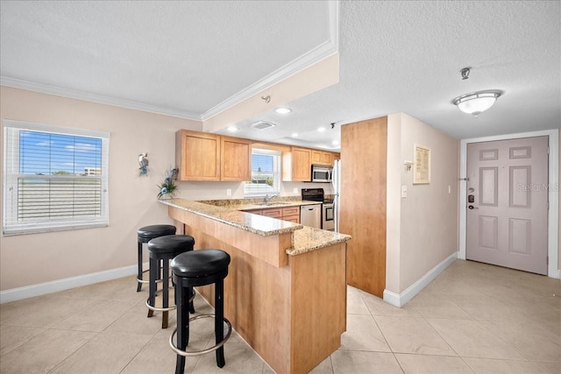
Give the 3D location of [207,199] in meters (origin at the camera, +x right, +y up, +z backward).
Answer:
(-1.31, -0.22, -4.05)

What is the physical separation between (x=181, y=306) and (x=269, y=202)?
341 centimetres

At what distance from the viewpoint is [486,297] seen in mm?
2713

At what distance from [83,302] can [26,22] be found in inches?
105

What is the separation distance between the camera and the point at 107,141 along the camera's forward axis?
10.3ft

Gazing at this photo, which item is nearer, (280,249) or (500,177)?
(280,249)

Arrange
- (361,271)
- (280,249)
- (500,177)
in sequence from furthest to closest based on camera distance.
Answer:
(500,177) → (361,271) → (280,249)

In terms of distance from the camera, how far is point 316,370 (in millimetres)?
1638

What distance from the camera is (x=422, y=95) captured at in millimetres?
2066

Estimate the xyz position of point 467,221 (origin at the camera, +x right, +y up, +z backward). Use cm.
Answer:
(334, -61, -405)

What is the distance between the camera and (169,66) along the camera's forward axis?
2.25m

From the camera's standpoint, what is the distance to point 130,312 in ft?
7.72

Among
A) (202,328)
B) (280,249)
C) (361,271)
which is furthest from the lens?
(361,271)

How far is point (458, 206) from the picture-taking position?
4125 millimetres

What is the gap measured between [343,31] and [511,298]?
354cm

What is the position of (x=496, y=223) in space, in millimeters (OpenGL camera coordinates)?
(3573, -609, -3756)

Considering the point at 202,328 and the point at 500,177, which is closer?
the point at 202,328

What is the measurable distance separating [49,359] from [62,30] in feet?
8.25

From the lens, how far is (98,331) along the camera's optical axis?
6.71ft

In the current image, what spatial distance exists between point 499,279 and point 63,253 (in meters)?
5.86

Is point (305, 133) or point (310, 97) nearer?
point (310, 97)

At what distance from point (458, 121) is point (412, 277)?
2.05m

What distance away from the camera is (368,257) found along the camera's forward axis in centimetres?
279
